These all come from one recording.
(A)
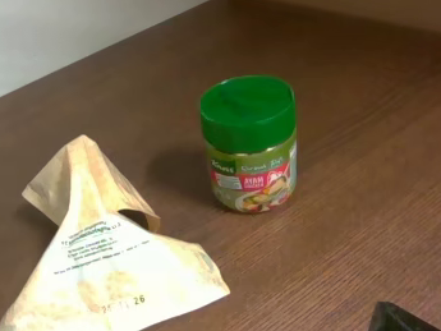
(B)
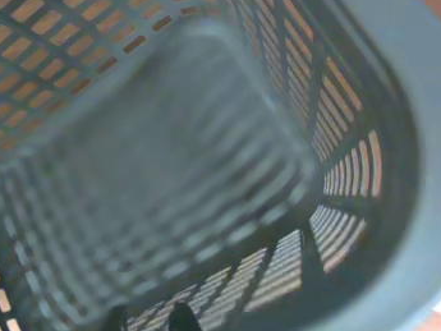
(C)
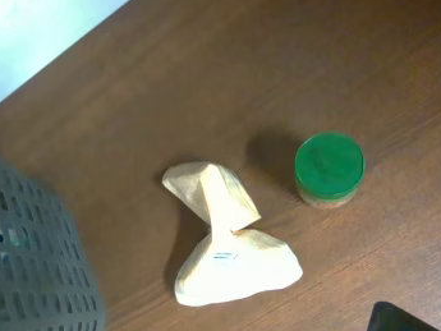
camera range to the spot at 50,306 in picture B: 44.5 cm
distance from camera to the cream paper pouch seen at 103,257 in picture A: 23.8 cm
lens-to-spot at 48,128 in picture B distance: 46.0 cm
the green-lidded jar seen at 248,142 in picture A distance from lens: 28.4 cm
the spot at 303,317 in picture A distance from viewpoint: 26.0 cm
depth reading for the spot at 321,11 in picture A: 61.9 cm
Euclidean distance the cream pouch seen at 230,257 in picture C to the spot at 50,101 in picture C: 38.6 cm
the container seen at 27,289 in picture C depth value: 33.5 cm
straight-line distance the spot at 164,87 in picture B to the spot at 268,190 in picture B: 15.3 cm
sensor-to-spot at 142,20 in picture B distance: 39.8 cm
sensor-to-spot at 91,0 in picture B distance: 33.9 cm
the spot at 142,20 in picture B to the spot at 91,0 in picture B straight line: 6.8 cm
